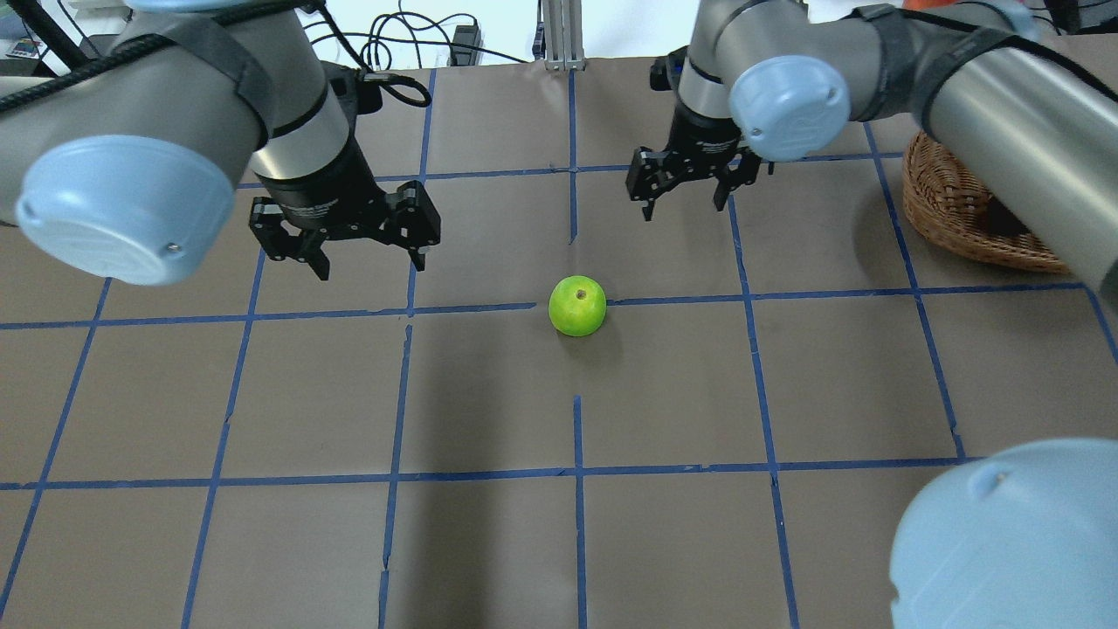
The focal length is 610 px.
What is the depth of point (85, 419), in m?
0.853
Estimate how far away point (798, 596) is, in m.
0.715
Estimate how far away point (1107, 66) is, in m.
1.004
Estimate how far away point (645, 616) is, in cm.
71.2
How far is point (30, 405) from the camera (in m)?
0.865
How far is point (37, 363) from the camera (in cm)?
89.6
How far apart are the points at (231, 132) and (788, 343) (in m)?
0.730
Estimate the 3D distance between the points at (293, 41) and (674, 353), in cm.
61.7
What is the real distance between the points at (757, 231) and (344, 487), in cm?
68.5
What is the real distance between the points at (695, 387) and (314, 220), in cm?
54.7
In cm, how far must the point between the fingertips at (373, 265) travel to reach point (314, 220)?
13.0
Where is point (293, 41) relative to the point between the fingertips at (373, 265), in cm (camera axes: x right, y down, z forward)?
2.6, -11.1, -23.4
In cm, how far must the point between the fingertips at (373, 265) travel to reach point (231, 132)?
28.7
